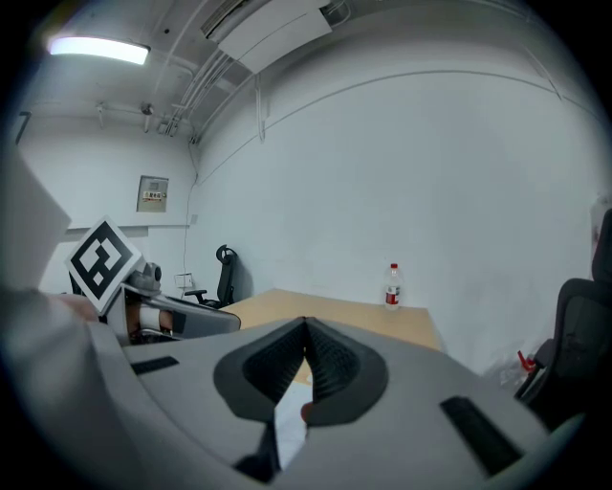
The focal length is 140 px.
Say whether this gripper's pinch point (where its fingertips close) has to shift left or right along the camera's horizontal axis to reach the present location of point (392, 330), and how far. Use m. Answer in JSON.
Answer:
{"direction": "right", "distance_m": 0.334}

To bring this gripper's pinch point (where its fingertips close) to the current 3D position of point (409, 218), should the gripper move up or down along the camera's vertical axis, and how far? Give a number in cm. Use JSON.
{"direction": "up", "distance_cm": 17.8}

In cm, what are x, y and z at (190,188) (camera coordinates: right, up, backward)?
(-185.8, 90.2, -181.5)

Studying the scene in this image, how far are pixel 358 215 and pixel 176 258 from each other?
2425mm

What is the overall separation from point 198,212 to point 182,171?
0.781 m

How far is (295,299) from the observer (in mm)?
851

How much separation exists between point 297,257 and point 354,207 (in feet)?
1.535

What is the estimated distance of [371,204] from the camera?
2.238ft

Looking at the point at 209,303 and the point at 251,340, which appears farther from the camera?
the point at 209,303

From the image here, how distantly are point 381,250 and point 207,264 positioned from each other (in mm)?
1969

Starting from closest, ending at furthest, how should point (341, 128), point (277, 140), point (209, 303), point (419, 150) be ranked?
point (419, 150)
point (341, 128)
point (277, 140)
point (209, 303)

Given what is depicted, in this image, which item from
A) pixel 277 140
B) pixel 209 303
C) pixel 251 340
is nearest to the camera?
pixel 251 340

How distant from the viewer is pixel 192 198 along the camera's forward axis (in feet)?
6.061

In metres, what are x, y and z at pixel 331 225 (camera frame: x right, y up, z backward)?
(0.129, 0.112, -0.801)

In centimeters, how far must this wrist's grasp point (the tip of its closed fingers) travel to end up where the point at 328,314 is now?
62.2

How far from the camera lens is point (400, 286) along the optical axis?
0.612m

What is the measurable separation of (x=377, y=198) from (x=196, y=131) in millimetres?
2811

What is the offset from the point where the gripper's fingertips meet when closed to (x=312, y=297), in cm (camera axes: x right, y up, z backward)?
(3.0, -27.2, -76.3)

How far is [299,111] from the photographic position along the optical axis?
85.3cm

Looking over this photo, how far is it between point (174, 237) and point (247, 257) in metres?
1.514

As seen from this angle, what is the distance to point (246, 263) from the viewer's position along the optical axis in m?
1.215

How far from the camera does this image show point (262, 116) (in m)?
1.041

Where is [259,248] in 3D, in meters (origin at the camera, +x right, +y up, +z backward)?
(-0.390, -0.026, -1.113)

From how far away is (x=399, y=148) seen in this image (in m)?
0.577

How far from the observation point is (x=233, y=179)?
127.0cm

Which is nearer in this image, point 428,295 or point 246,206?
point 428,295

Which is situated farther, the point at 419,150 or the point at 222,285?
the point at 222,285
